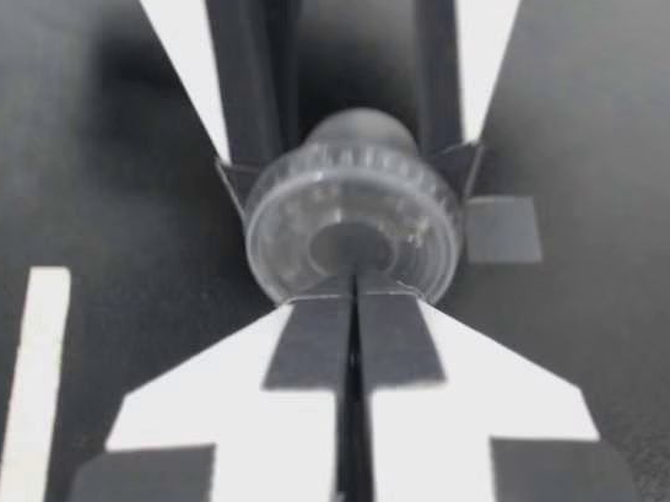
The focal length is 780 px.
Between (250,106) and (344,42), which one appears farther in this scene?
(344,42)

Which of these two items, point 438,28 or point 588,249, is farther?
point 588,249

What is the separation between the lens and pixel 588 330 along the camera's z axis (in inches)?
7.07

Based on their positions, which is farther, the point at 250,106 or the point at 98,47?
the point at 98,47

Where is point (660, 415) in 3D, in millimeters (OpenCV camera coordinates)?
(73, 37, 173)

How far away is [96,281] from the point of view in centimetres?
17.5

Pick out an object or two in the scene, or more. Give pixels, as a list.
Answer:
- round lid (355, 233)

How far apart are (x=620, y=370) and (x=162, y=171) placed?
0.12 m

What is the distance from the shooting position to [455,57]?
13.7 cm

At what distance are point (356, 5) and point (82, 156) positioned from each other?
0.270ft

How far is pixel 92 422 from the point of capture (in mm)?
163

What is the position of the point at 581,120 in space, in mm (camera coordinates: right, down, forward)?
(64, -34, 202)

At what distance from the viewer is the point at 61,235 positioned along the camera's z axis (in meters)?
0.18

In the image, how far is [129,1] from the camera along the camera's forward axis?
0.679 feet

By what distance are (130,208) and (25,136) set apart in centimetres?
3.2

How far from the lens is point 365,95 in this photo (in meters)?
0.20

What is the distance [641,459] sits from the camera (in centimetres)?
16.9

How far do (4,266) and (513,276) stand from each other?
0.379 feet
